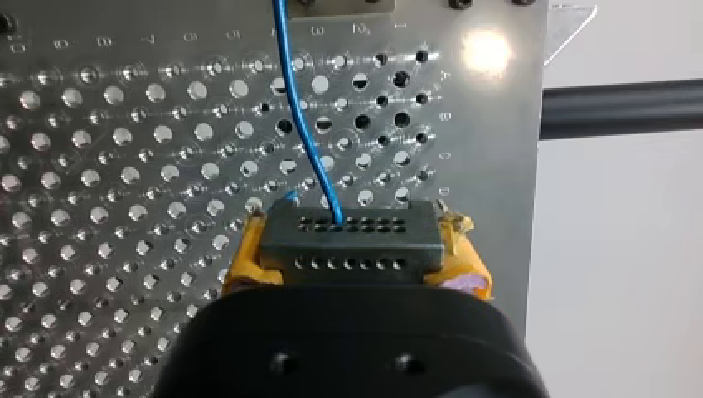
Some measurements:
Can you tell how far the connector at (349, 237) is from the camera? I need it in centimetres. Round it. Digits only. 12
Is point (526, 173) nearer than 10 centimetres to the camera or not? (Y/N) N
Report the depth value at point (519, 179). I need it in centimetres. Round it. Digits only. 27
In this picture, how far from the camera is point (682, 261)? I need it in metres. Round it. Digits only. 0.34
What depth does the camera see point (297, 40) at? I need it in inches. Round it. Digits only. 9
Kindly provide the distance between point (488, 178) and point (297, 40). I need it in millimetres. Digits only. 123
